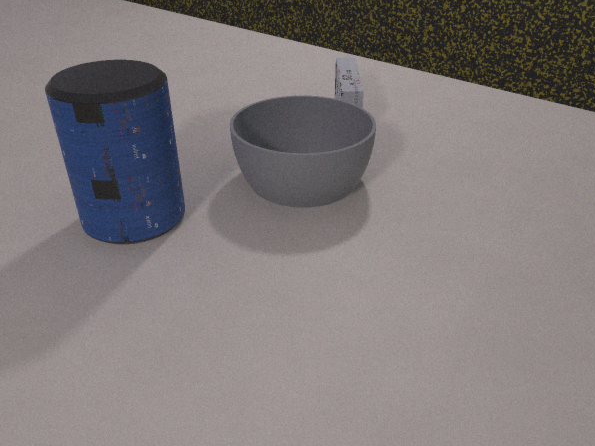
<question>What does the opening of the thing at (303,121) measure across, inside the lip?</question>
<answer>0.111 m</answer>
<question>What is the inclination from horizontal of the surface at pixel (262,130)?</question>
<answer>77°</answer>
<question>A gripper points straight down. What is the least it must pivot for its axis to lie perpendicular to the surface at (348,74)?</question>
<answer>0°</answer>
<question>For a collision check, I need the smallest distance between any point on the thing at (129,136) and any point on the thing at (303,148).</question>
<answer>0.044 m</answer>
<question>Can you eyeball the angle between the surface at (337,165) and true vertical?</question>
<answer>5°</answer>
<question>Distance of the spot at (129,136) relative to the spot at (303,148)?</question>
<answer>0.190 m</answer>
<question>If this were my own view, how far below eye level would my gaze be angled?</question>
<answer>34°</answer>
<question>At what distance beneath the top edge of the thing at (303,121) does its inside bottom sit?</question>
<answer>0.050 m</answer>
